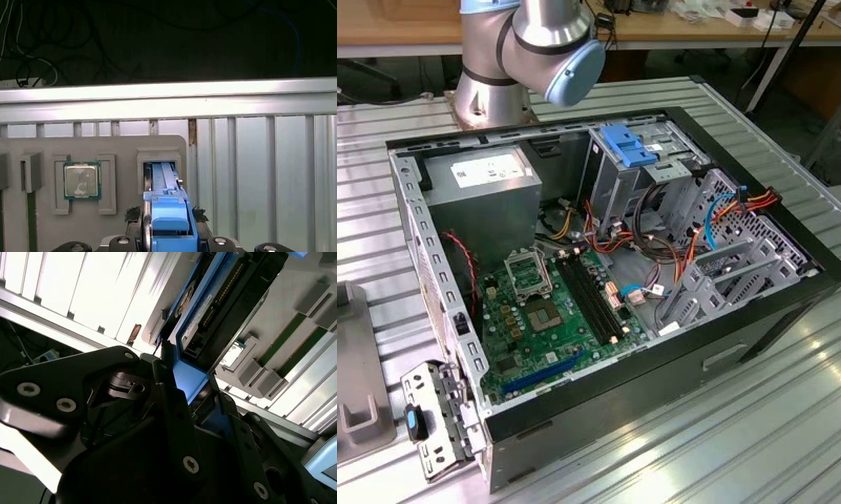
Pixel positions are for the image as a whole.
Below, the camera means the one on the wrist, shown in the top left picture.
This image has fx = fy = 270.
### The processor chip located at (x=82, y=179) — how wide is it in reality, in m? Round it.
about 0.04 m

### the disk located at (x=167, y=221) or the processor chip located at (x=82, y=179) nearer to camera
the disk

